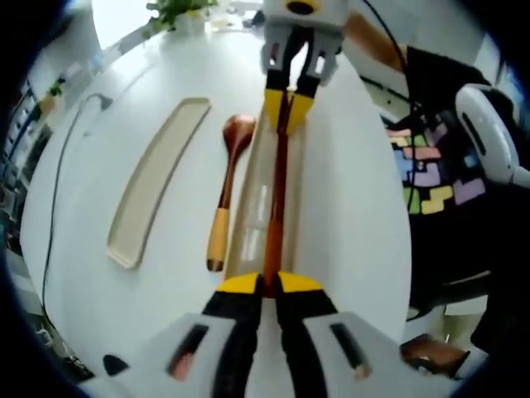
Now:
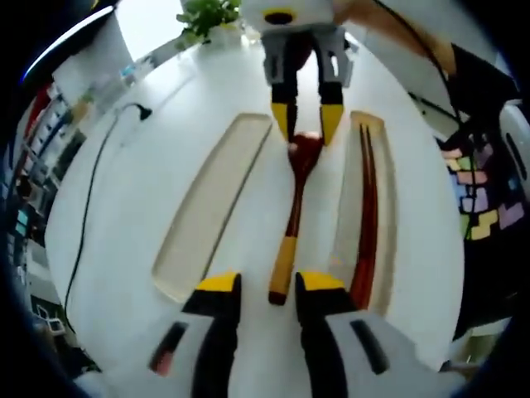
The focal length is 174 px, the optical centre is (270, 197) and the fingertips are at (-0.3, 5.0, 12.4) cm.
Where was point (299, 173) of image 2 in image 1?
[231, 150]
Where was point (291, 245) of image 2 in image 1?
[224, 216]
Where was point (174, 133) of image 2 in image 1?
[130, 120]
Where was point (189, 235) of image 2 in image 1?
[134, 207]
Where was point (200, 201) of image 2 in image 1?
[144, 179]
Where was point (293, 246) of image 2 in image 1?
[226, 218]
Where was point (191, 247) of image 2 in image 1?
[136, 217]
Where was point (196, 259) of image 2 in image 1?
[139, 228]
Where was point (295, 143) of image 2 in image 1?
[229, 123]
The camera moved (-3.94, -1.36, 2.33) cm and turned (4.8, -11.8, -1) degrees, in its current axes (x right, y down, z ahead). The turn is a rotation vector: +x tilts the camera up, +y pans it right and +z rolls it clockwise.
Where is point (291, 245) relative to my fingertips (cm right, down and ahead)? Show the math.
Same point in image 1: (224, 216)
Lens distortion: too large to triangulate
Estimated depth ≈ 13.3 cm
Right of the camera = (x - centre x) × depth / focal length = (291 - 270) × 13.3 / 174 = 1.6 cm
Down from the camera = (y - centre y) × depth / focal length = (245 - 197) × 13.3 / 174 = 3.7 cm
Offset = (right, down, depth) - fingertips = (1.6, 3.7, 13.3) - (-0.3, 5.0, 12.4) = (1.9, -1.3, 0.9) cm
Would the fingertips close on that exact spot? maybe
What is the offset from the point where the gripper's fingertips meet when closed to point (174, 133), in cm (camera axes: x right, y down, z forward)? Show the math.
Same point in image 1: (130, 120)
Lens distortion: too large to triangulate
Estimated depth ≈ 24.1 cm
Right of the camera ≈ -15.8 cm
Down from the camera ≈ -10.5 cm
Offset = (right, down, depth) - fingertips = (-15.8, -10.5, 24.1) - (-0.3, 5.0, 12.4) = (-15.5, -15.5, 11.7) cm
Would the fingertips close on that exact spot? no
